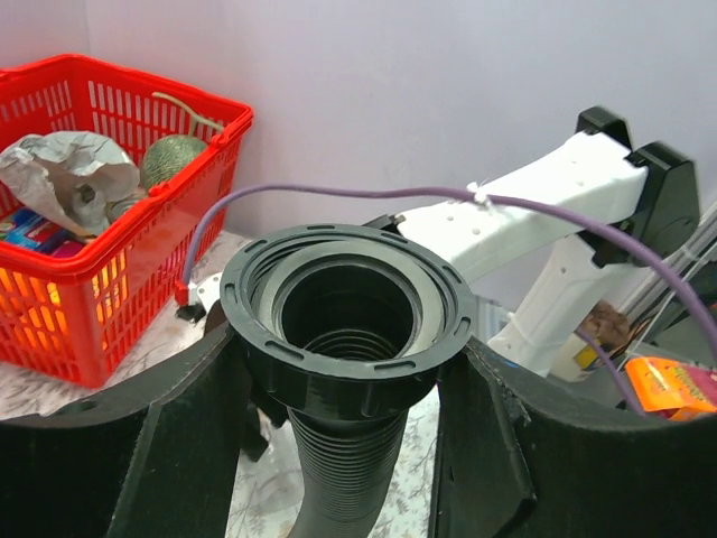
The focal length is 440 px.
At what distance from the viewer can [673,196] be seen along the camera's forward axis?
12.66 inches

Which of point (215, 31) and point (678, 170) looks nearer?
point (678, 170)

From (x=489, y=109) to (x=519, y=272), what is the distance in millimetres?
313

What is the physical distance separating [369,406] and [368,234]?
0.064 metres

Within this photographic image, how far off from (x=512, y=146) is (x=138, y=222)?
536 mm

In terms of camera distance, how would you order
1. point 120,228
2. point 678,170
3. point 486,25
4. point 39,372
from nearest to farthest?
point 678,170
point 120,228
point 39,372
point 486,25

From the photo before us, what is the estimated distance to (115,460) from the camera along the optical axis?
6.0cm

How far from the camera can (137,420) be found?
0.067 meters

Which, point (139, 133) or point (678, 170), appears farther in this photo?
point (139, 133)

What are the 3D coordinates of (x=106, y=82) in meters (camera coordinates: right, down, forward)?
(-0.393, -0.308, 0.704)

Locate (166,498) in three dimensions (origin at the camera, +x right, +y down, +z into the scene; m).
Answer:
(-0.032, 0.040, 0.077)

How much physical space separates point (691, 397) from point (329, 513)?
0.829 m

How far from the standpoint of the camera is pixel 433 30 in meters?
0.602

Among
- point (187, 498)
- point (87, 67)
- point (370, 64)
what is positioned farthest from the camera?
point (87, 67)

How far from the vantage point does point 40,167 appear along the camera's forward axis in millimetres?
574

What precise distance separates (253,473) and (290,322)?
446mm

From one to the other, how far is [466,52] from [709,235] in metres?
0.458

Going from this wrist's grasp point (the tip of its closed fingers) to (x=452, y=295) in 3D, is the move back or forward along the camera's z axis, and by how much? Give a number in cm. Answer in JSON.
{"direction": "back", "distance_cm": 2.4}

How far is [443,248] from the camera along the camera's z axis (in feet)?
1.001

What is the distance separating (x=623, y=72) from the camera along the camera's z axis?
581mm

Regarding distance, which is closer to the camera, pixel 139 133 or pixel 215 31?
pixel 215 31

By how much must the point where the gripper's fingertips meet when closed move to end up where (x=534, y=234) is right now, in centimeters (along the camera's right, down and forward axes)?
(14.2, -4.7, 18.2)

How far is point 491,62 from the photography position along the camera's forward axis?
60.9cm

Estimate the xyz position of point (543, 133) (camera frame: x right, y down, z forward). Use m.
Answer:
(0.289, -0.207, 0.649)

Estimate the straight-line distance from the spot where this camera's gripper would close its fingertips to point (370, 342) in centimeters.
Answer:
1.0

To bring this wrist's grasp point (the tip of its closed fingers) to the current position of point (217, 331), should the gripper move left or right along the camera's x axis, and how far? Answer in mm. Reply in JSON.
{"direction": "left", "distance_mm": 37}

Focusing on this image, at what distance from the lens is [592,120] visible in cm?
34.5
